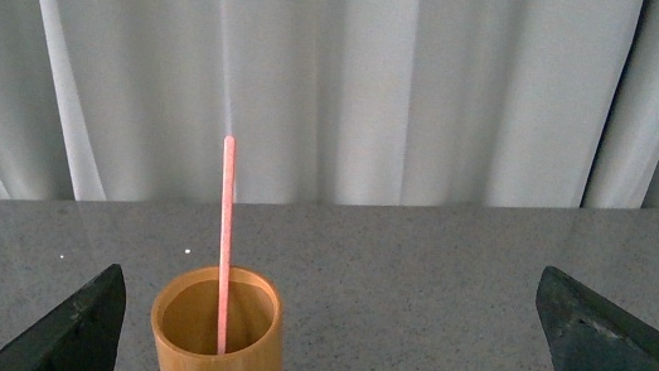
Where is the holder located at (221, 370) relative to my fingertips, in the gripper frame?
left: 4.2 cm, then down: 17.3 cm, then forward: 11.2 cm
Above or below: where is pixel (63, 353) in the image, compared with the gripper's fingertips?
below
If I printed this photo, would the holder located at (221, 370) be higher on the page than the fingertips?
no
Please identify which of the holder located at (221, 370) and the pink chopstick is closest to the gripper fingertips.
the holder
